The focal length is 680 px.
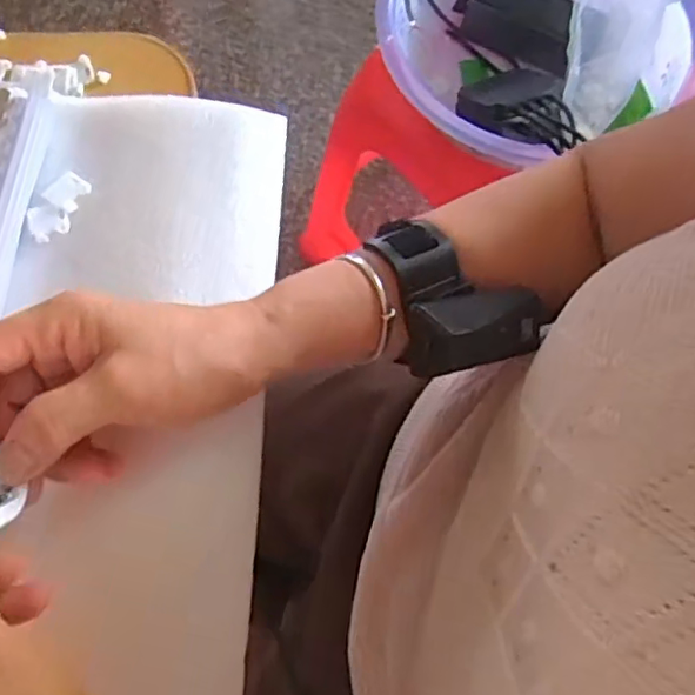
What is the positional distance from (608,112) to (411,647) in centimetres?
51.8

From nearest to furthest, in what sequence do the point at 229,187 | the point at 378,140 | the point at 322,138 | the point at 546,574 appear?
1. the point at 546,574
2. the point at 229,187
3. the point at 378,140
4. the point at 322,138

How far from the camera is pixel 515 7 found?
0.642m

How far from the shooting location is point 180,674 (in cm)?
29.3

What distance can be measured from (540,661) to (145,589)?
163 millimetres

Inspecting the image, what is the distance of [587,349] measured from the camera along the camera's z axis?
0.258 meters

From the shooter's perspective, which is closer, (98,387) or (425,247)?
(98,387)

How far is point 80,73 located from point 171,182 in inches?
3.97

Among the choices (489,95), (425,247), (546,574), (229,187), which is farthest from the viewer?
(489,95)

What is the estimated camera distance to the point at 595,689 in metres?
0.212

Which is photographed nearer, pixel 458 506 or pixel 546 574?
pixel 546 574

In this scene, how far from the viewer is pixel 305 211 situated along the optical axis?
3.796 ft

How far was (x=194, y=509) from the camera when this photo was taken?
32.7 cm

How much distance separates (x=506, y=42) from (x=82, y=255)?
0.515 m

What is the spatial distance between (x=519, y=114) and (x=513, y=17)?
0.432 ft

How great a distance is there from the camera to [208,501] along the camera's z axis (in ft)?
1.086

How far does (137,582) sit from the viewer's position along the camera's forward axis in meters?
0.302

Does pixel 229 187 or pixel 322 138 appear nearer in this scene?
pixel 229 187

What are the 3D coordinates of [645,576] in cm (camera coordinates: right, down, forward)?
(8.8, 6.7, 21.8)

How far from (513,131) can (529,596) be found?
16.96 inches

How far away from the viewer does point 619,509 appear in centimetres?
23.1

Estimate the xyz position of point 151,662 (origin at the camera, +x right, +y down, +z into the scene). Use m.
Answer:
(-0.080, 0.126, 0.290)

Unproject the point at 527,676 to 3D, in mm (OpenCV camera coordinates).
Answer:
(58, 107, 241)
